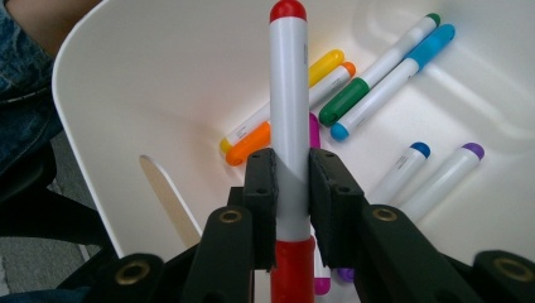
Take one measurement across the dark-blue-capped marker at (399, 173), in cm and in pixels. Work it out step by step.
True size ≈ 1.5 cm
Opposite edges: (393, 168), (408, 181)
Size in pixels = √((408 - 393)² + (181 - 168)²) = 20 px
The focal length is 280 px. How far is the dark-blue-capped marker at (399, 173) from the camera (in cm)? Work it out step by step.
Distance from the camera = focal length × true size / size in pixels = 280 × 1.5 / 20 = 21.0 cm
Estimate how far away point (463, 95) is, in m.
0.22
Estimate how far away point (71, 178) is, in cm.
102.2
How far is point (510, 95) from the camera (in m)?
0.21
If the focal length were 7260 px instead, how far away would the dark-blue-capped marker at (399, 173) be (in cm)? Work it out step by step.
Distance from the camera = focal length × true size / size in pixels = 7260 × 1.5 / 20 = 544.5 cm
